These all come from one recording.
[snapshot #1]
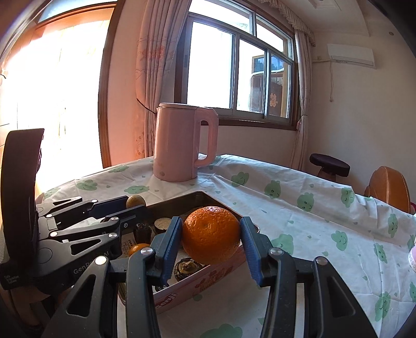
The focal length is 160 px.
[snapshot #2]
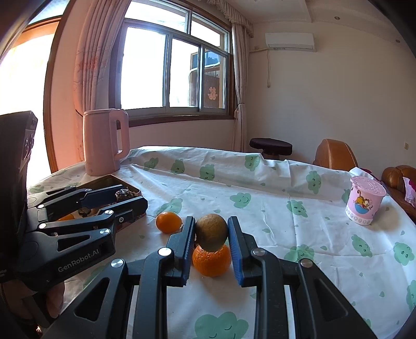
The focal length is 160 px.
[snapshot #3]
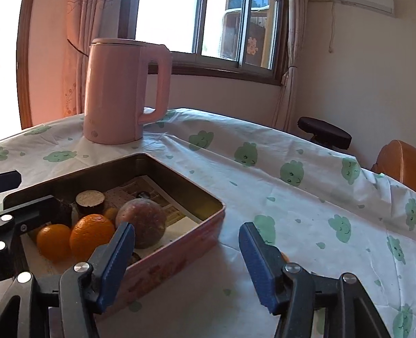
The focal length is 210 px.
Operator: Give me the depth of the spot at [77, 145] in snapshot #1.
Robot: about 78.8 centimetres
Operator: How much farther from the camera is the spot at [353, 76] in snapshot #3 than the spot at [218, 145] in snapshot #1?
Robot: 33.5 centimetres
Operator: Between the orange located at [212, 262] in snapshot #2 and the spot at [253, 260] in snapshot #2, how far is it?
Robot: about 9.9 centimetres
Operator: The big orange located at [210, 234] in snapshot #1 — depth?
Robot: about 10.3 centimetres
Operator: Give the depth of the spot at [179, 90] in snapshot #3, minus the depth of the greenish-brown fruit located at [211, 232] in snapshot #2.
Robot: 120.1 centimetres
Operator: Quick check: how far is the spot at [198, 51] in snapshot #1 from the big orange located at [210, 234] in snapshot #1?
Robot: about 147.4 centimetres
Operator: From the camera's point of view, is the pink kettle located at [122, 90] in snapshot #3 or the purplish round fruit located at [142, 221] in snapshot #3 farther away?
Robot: the pink kettle
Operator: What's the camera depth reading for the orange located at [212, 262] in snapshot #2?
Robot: about 15.7 centimetres
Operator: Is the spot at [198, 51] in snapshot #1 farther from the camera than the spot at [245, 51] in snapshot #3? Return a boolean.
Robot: false
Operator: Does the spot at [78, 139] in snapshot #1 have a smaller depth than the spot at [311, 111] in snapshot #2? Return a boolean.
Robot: true
